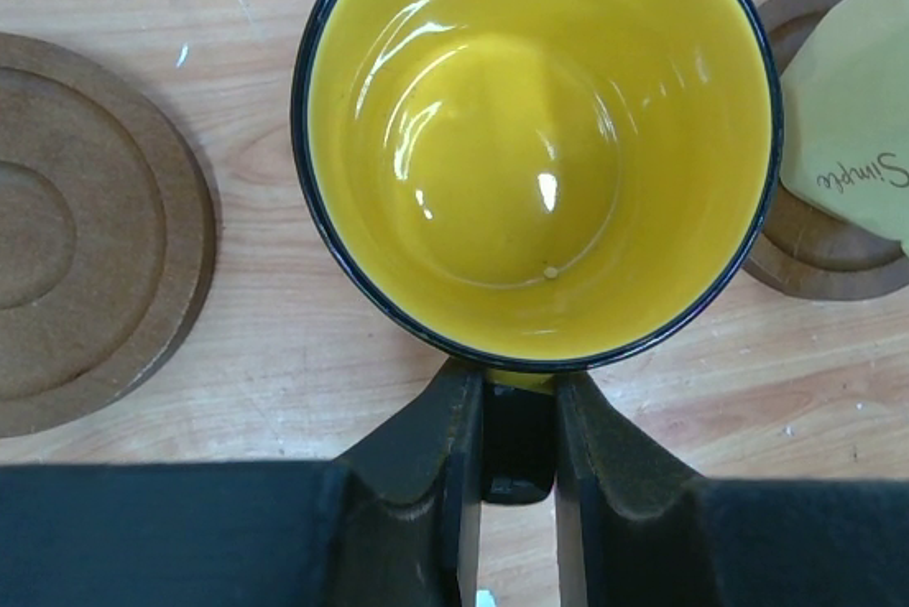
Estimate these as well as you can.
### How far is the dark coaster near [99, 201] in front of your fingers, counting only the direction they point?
4.8 cm along the approach axis.

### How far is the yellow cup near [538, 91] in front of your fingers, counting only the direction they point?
4.7 cm along the approach axis.

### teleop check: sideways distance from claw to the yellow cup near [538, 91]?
0.3 cm to the right to line up with the yellow cup near [538, 91].

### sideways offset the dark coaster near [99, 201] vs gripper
Close to 11.9 cm to the left.

